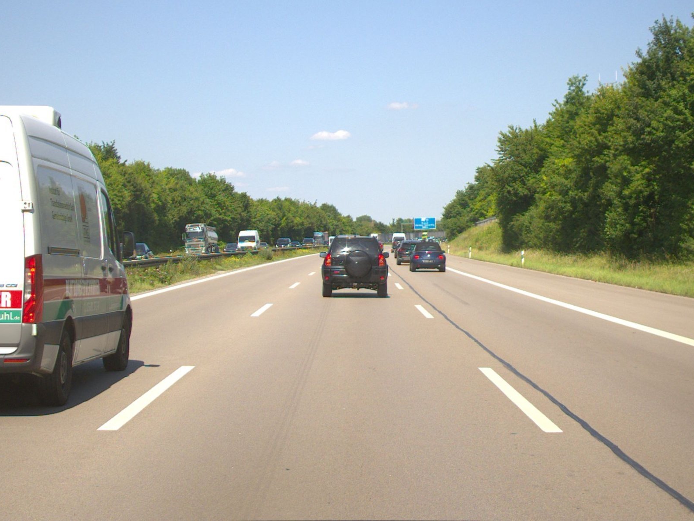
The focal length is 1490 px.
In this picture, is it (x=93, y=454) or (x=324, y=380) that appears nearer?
(x=93, y=454)

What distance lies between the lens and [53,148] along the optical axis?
1308cm

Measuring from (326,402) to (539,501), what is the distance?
17.7 feet

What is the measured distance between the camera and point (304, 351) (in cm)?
2028

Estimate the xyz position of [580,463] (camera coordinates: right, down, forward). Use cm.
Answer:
(162, 140, 1033)

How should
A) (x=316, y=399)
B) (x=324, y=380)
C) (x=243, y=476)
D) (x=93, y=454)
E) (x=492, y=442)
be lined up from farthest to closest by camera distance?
1. (x=324, y=380)
2. (x=316, y=399)
3. (x=492, y=442)
4. (x=93, y=454)
5. (x=243, y=476)

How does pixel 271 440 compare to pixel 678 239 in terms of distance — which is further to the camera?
pixel 678 239

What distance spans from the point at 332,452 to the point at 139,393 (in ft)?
14.4

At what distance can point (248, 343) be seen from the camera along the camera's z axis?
70.6 feet

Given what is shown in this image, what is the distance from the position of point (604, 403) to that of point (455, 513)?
6210mm

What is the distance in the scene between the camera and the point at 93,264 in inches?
561

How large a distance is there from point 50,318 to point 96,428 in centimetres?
101

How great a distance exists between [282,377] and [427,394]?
7.63 feet

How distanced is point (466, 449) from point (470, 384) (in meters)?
5.02

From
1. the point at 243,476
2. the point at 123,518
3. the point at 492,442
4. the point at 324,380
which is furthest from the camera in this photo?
the point at 324,380

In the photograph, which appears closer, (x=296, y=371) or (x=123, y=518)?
(x=123, y=518)

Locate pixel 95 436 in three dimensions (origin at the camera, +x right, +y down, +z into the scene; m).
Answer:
(-1.93, 1.34, 11.43)

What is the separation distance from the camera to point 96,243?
1472 cm

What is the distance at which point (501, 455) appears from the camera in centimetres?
1065

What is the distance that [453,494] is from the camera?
29.5 ft

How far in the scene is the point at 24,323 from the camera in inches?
445

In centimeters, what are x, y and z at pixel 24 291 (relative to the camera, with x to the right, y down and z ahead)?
(-245, 23, 1132)

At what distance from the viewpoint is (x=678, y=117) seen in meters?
59.7
